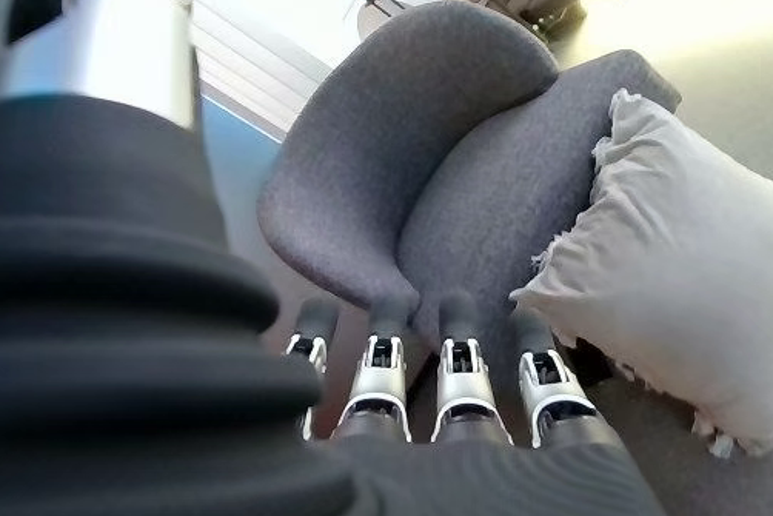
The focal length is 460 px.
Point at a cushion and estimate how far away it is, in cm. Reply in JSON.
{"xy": [698, 267], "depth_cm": 61.2}
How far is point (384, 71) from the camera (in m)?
1.185
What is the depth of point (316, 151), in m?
1.186
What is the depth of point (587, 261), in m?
0.660
